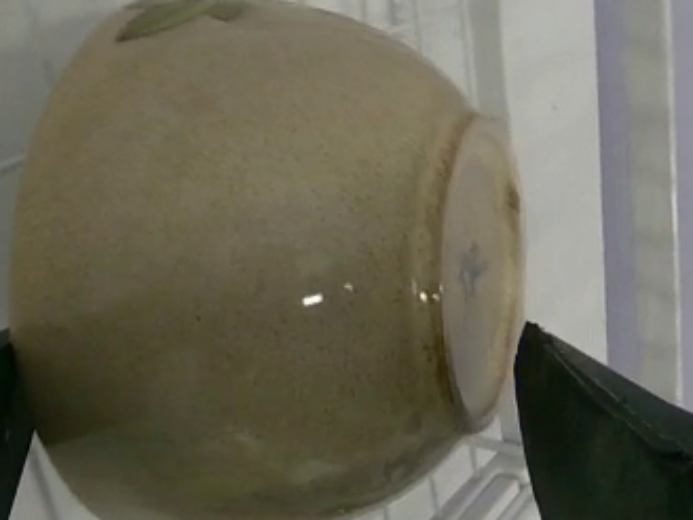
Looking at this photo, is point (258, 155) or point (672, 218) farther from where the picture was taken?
Point (672, 218)
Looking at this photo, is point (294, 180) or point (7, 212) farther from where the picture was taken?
Point (7, 212)
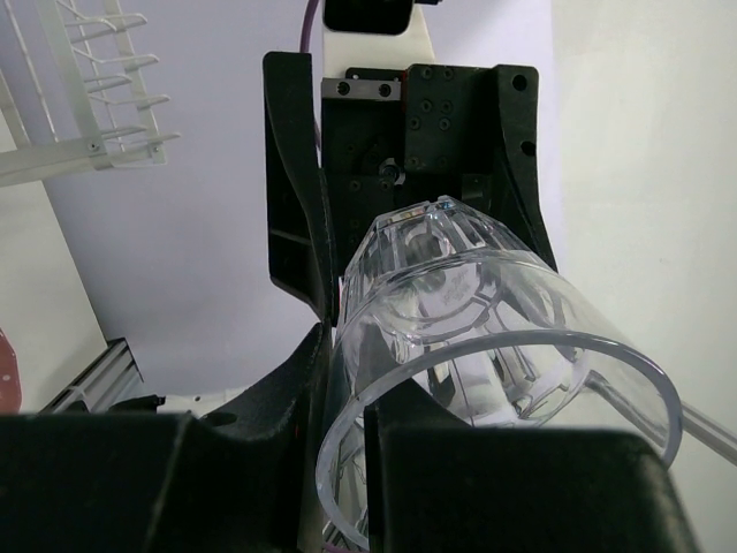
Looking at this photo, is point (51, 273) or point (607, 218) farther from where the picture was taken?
Point (607, 218)
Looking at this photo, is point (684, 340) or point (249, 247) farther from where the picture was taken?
Point (684, 340)
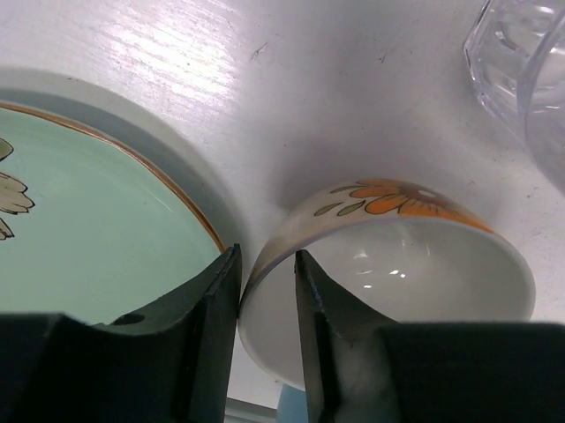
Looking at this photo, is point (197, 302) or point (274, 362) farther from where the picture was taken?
Point (274, 362)
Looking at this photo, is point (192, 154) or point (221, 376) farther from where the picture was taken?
Point (192, 154)
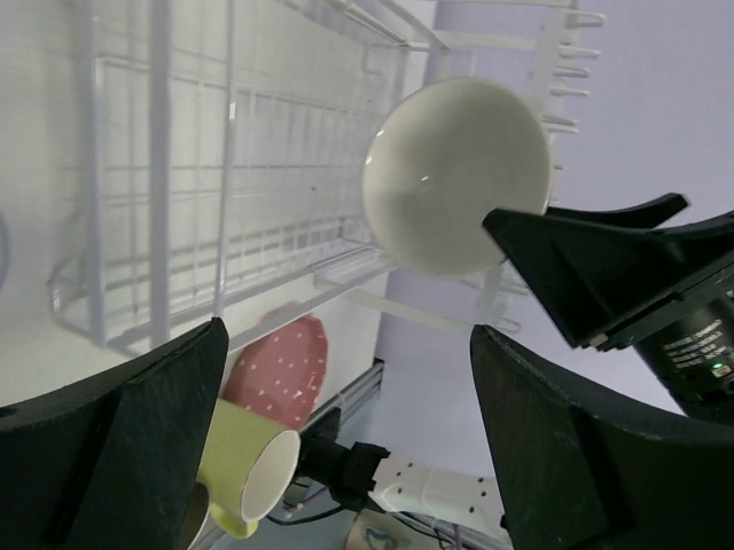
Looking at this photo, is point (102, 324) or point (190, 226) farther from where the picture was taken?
Point (190, 226)
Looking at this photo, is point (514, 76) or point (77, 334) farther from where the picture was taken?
Point (514, 76)
